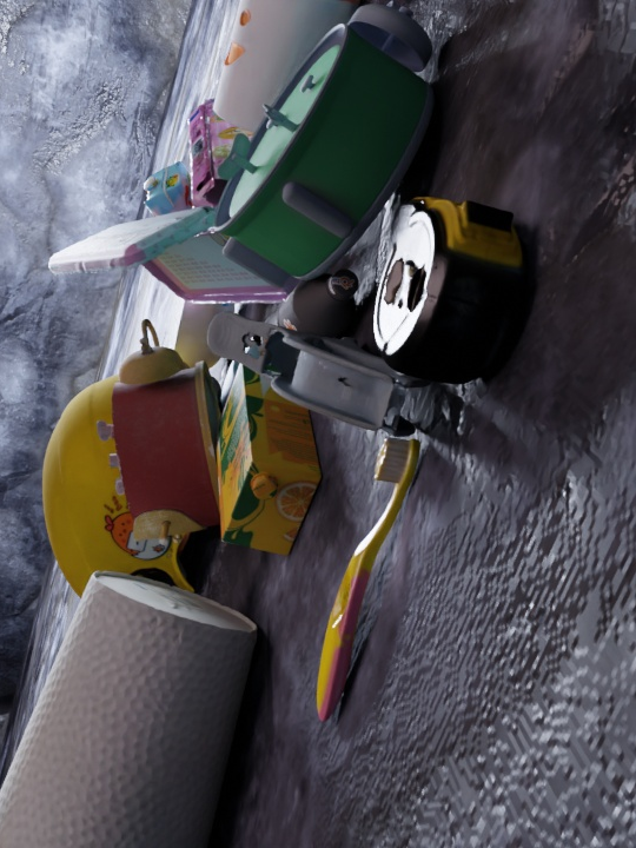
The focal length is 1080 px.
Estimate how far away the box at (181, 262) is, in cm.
78.5
